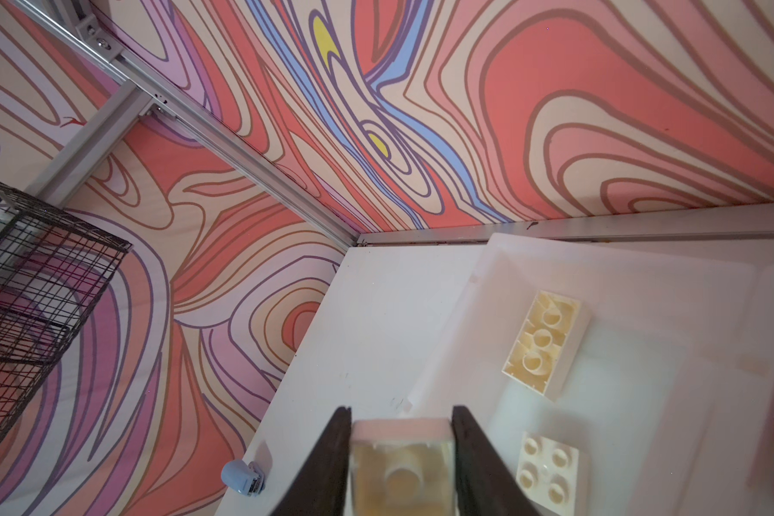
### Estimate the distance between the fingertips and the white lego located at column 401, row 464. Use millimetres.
15 mm.

